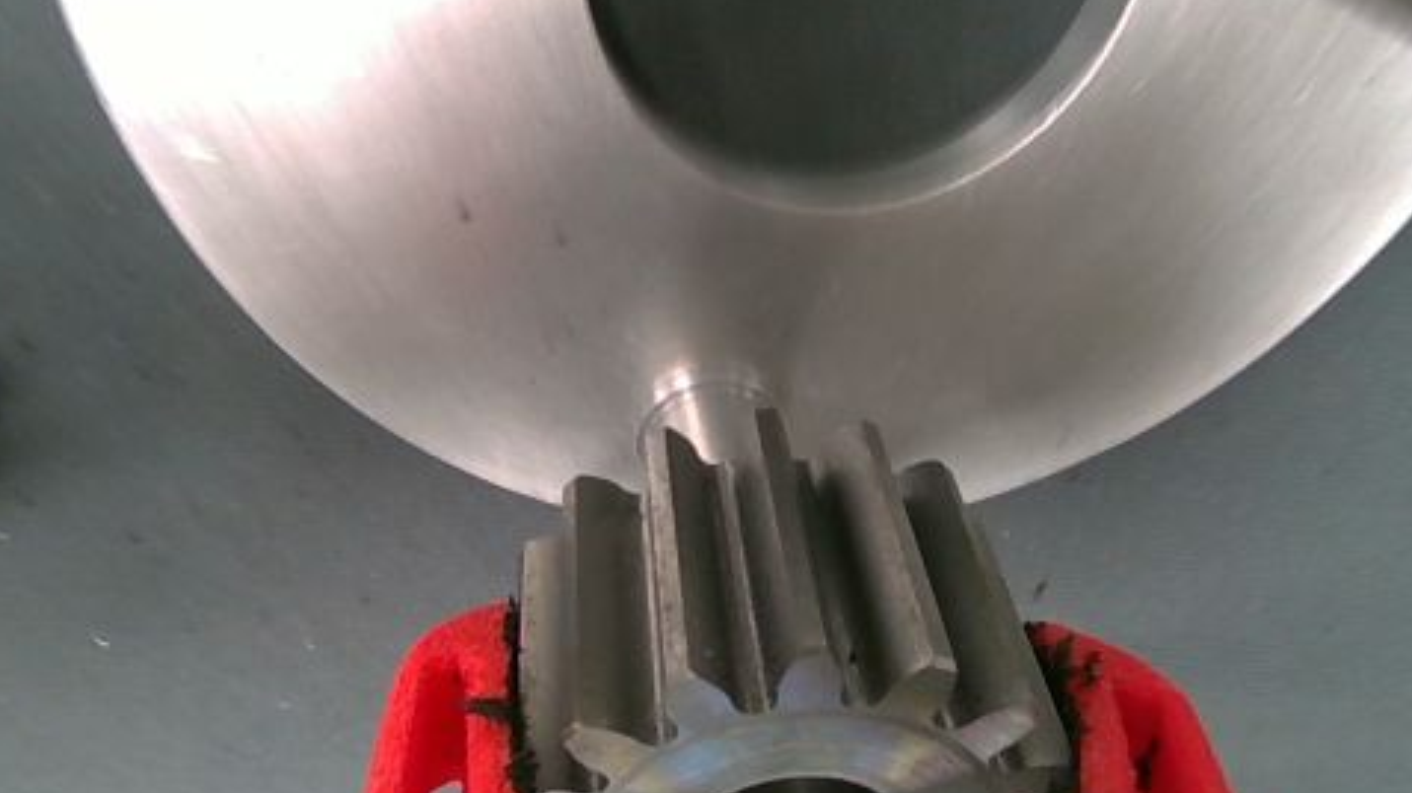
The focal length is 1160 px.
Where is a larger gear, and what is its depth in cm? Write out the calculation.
Pixel: (791, 717)
Edges: (529, 725), (1027, 650)
Size in the image = √((1027 - 529)² + (725 - 650)²) = 504 px
Physical size ≈ 3.6 cm
Depth = focal length × physical size / size in the image = 1160 × 3.6 / 504 = 8.3 cm
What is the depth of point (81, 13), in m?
0.098
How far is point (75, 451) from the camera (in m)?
0.132
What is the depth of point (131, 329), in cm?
12.3
